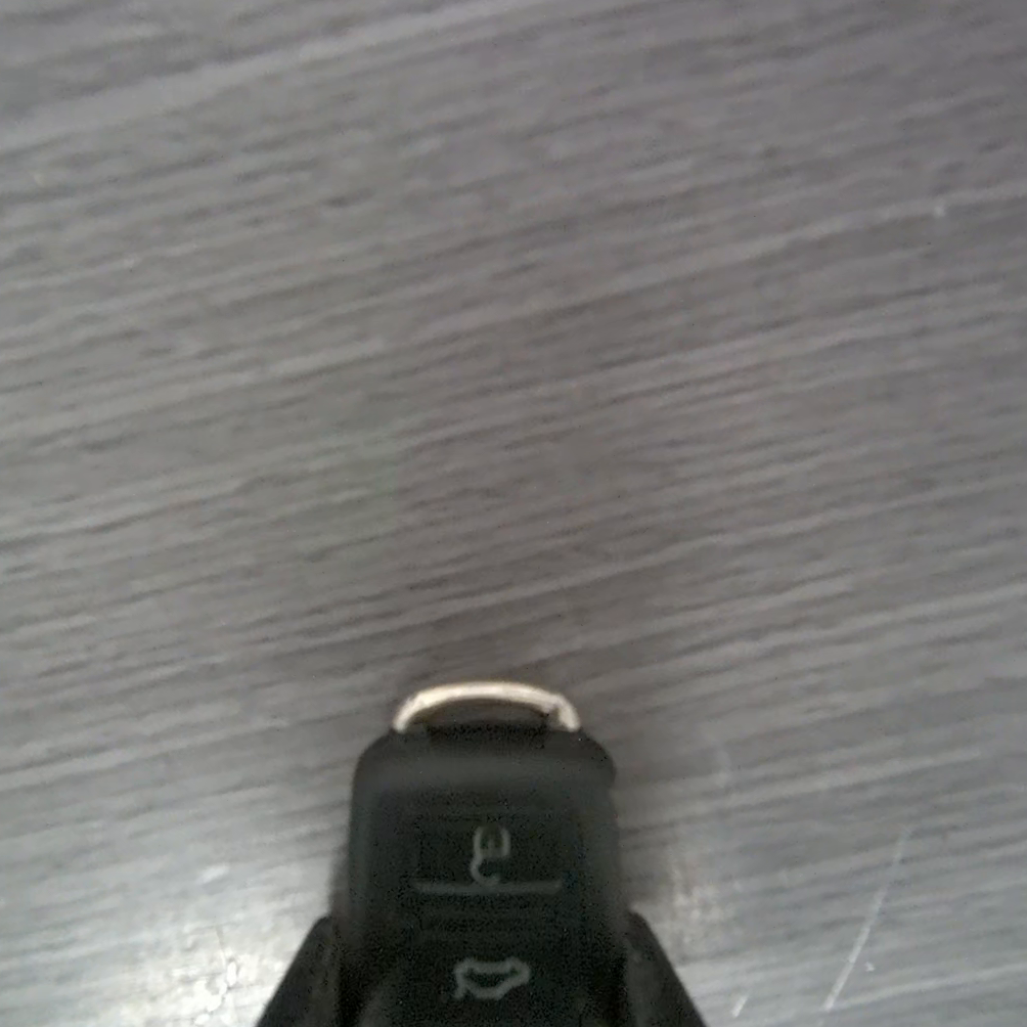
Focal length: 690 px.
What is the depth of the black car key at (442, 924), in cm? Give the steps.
Actual size ≈ 3.2 cm
Edge pixels: (339, 924), (625, 924)
Apparent size = 625 - 339 = 286 px
Depth = focal length × actual size / apparent size = 690 × 3.2 / 286 = 7.7 cm
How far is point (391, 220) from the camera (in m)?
0.081
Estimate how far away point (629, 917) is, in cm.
9.0
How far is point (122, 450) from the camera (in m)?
0.086
